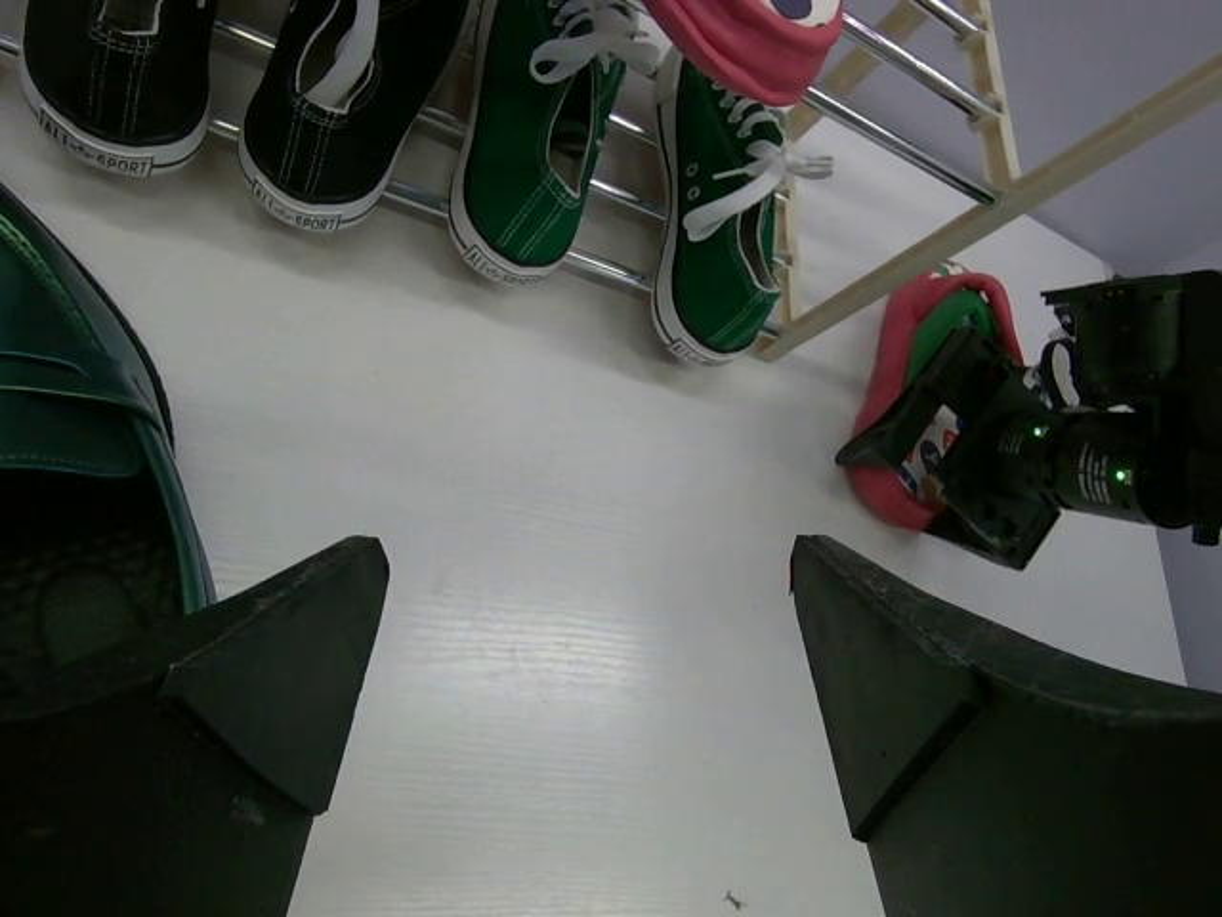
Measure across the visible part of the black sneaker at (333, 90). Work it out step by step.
Actual span ≈ 6.5 cm
Opposite edges: (271, 61), (409, 127)
Apparent span = √((409 - 271)² + (127 - 61)²) = 153 px
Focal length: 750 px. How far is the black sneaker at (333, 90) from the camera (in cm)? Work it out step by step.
Distance = focal length × actual span / apparent span = 750 × 6.5 / 153 = 31.9 cm
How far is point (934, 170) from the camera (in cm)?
34.9
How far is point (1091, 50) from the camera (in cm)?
61.4
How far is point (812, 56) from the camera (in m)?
0.259
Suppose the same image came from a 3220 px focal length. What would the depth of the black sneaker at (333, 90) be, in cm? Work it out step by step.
Distance = focal length × actual span / apparent span = 3220 × 6.5 / 153 = 136.8 cm
